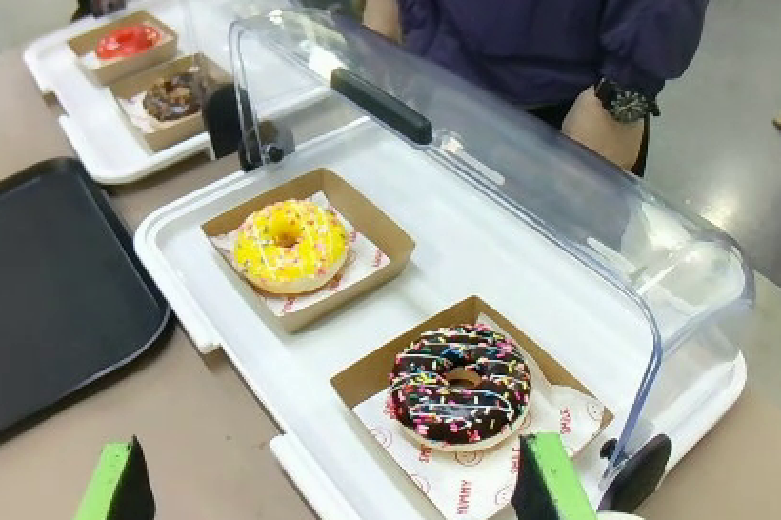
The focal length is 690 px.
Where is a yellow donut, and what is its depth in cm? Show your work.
Position in the image: (292, 244)
Endpoints: (233, 247), (347, 247)
Apparent size = 347 - 233 = 114 px
Real size ≈ 9.4 cm
Depth = focal length × real size / apparent size = 690 × 9.4 / 114 = 56.9 cm
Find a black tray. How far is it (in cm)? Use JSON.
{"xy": [21, 298], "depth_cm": 57.7}
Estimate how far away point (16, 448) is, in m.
0.454
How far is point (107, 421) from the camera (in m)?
0.473
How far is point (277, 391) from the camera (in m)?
0.480
